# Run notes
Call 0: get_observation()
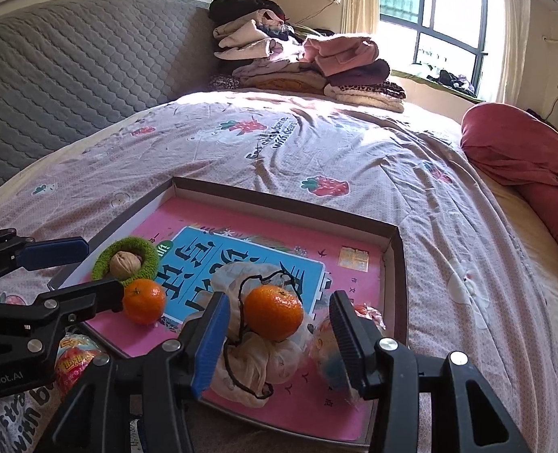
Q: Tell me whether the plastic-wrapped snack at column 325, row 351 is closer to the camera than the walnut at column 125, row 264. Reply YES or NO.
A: YES
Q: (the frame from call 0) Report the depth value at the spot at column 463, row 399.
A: 4.0 centimetres
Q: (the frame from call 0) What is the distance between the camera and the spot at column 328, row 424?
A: 12.2 centimetres
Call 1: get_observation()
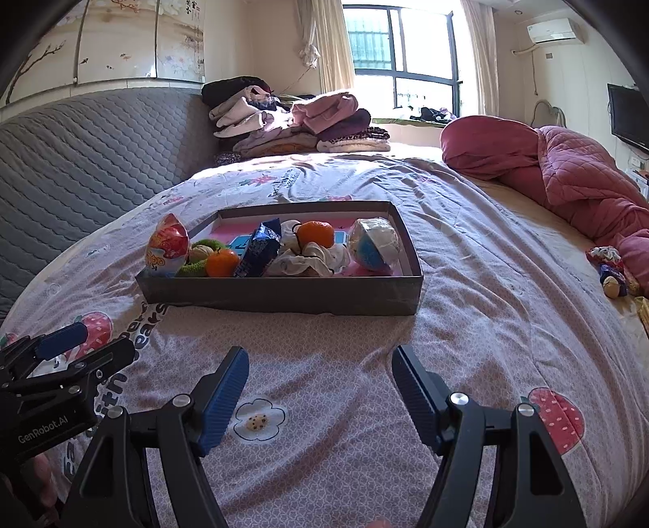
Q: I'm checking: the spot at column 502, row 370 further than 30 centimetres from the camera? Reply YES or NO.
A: NO
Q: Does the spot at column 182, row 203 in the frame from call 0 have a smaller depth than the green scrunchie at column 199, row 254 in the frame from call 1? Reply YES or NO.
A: NO
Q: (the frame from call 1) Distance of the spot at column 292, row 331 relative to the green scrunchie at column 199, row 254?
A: 16.4 centimetres
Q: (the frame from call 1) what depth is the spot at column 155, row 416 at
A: 6.3 centimetres
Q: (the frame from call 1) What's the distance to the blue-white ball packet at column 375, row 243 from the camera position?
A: 21.6 centimetres
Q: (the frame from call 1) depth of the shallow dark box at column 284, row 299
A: 21.1 centimetres
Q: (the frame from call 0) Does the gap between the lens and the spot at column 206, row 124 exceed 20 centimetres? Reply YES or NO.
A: YES
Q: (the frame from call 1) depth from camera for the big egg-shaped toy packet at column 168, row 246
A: 21.8 centimetres
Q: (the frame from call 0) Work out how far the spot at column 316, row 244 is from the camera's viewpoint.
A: 26.7 centimetres
